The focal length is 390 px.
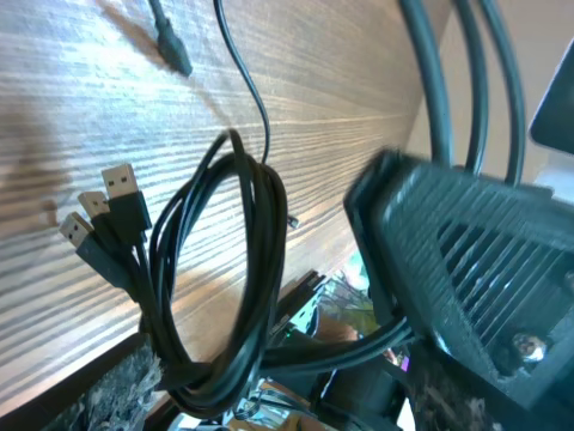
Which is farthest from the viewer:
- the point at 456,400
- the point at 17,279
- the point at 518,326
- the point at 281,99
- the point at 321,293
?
the point at 321,293

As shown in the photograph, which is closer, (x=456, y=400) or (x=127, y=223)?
(x=456, y=400)

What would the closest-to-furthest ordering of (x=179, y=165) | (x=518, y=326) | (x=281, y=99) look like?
(x=518, y=326)
(x=179, y=165)
(x=281, y=99)

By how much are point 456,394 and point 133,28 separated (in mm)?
182

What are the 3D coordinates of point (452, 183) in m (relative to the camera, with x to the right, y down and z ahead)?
(0.033, -0.006, 0.078)

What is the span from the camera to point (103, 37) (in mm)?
160

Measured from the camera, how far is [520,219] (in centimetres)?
8.6

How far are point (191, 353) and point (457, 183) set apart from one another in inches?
11.95

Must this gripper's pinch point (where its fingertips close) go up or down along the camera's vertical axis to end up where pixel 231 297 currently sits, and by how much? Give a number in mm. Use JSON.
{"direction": "down", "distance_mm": 41}

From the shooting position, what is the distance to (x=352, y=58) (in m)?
0.397

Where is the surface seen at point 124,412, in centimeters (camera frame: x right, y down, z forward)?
(-3.3, 4.1, 7.9)

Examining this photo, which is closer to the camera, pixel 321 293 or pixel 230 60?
pixel 230 60

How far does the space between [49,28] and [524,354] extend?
186 mm

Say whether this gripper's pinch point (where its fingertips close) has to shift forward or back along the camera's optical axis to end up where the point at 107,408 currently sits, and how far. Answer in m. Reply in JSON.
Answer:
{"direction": "back", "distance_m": 0.025}

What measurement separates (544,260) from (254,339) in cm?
7.9

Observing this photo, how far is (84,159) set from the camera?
6.83 inches

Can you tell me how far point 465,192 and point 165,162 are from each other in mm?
176

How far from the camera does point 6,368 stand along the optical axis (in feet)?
0.580

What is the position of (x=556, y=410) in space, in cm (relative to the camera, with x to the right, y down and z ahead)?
(7.2, 5.2, 10.2)

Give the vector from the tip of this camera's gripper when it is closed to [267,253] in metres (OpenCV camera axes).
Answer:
(-0.005, -0.023, 0.020)

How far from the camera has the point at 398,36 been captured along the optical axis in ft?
1.662

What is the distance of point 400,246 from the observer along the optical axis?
79mm

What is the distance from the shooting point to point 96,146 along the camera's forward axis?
0.176 metres

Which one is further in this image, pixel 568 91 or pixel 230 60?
pixel 230 60

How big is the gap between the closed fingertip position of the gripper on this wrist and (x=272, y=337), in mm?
331

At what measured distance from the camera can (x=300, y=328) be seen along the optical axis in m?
0.478

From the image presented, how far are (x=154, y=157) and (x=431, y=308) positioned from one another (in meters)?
0.169
